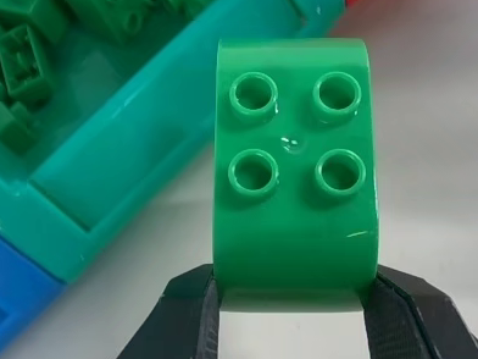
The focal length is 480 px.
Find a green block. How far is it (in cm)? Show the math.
Pixel: (294, 177)
Edges: (296, 40), (296, 309)
Apparent span = 309 - 40 = 269 px
True span ~ 5.2 cm
Depth = focal length * true span / apparent span = 480 * 5.2 / 269 = 9.3 cm
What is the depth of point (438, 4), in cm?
18.4
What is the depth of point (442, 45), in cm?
17.8
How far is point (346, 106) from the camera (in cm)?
8.8
